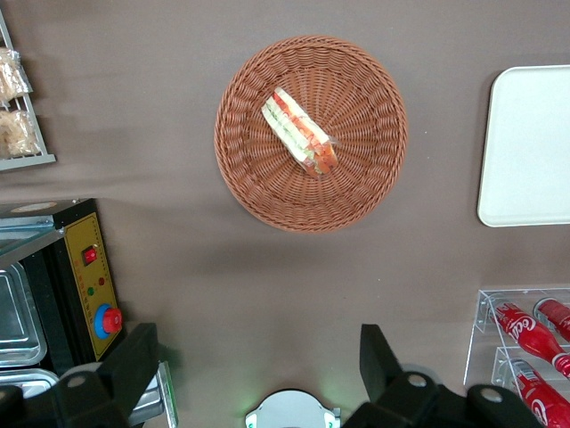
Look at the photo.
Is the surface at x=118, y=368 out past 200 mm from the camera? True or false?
False.
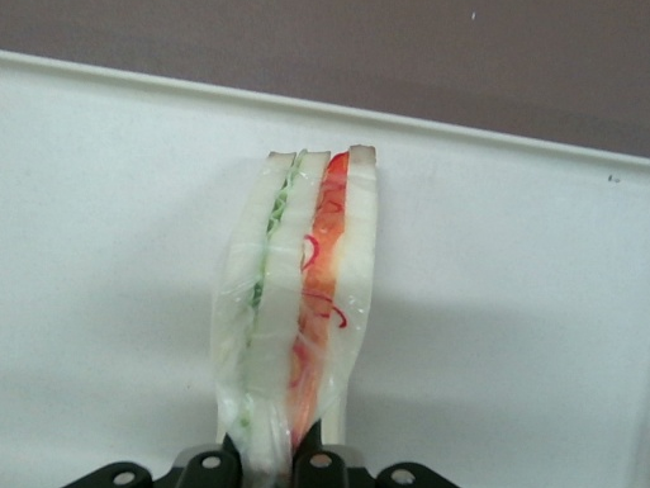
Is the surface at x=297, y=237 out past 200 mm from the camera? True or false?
False.
